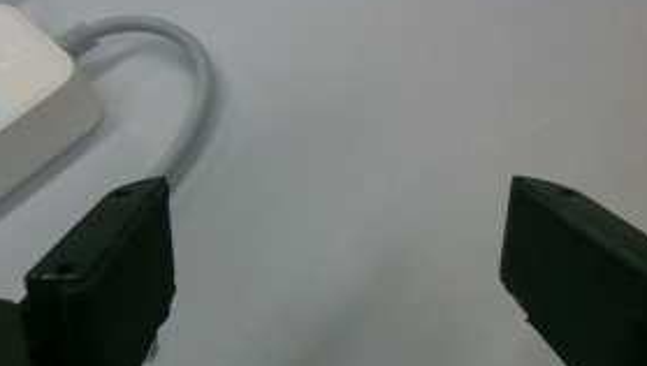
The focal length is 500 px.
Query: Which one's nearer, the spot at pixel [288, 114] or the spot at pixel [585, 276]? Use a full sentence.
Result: Between the spot at pixel [288, 114] and the spot at pixel [585, 276], the one that comes first in depth is the spot at pixel [585, 276].
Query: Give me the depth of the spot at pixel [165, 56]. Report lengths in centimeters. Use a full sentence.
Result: The distance between the lens and the spot at pixel [165, 56] is 22.6 centimetres.
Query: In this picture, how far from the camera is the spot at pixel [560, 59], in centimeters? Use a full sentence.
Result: In this image, the depth of the spot at pixel [560, 59] is roughly 21.2 centimetres.
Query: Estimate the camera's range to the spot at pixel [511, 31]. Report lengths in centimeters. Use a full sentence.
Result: The spot at pixel [511, 31] is at a depth of 22.2 centimetres.
